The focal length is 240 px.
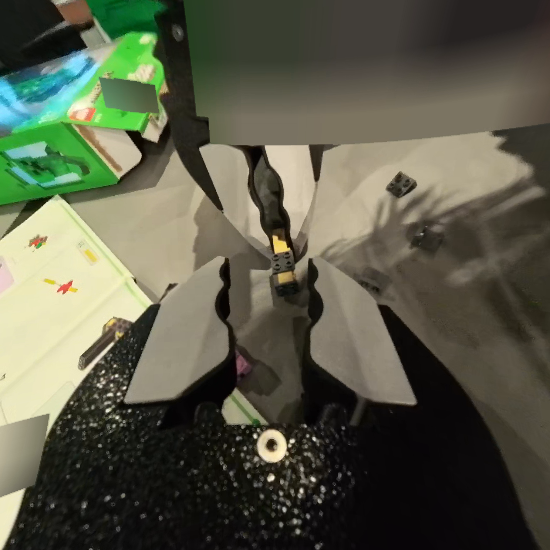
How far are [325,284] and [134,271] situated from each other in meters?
0.193

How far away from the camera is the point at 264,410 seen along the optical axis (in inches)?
5.82

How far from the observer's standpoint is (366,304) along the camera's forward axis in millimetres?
95

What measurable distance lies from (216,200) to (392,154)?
0.175m

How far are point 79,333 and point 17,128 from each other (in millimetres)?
235

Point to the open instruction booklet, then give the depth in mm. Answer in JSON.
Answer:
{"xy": [41, 300], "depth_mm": 225}

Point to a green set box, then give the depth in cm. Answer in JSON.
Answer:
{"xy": [56, 161], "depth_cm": 26.7}

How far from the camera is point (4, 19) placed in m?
0.777

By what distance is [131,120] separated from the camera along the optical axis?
0.795 feet

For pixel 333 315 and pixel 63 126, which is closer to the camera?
pixel 333 315

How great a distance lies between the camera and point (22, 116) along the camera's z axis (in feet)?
0.846

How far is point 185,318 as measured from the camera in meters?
0.085

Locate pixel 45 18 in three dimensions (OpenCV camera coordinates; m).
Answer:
(-0.867, -0.971, 0.907)

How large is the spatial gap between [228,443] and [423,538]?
3.6 cm

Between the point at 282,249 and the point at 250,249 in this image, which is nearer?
the point at 282,249

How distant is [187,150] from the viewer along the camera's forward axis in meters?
0.152

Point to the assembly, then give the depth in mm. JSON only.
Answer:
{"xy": [283, 275], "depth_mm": 169}

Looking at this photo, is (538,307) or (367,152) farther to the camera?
(367,152)

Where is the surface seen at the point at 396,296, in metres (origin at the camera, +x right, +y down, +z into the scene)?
(0.081, 0.015, 0.167)

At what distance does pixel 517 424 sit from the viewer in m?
0.124
